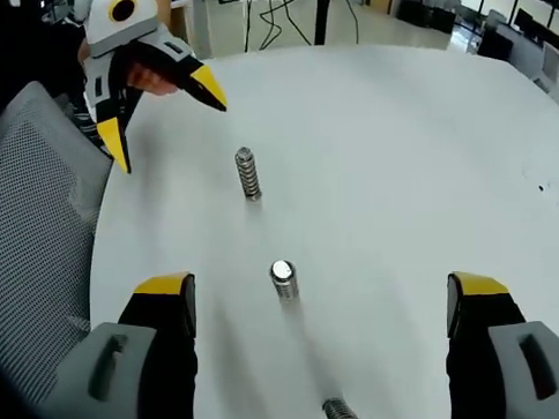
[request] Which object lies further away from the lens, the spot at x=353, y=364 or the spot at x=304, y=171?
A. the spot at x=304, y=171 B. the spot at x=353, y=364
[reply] A.
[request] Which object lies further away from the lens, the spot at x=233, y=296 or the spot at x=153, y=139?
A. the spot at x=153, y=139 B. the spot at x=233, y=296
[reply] A.
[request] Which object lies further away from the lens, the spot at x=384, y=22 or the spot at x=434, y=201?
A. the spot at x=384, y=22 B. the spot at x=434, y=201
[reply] A.
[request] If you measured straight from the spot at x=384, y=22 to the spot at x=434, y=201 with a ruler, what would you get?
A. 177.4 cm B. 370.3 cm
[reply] B.
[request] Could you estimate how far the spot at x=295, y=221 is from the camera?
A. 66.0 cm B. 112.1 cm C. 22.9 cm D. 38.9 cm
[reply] C.
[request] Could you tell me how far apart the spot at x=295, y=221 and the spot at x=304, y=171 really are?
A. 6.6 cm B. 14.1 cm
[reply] A.
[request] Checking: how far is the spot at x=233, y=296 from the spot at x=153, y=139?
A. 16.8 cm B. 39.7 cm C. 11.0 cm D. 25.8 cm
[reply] D.
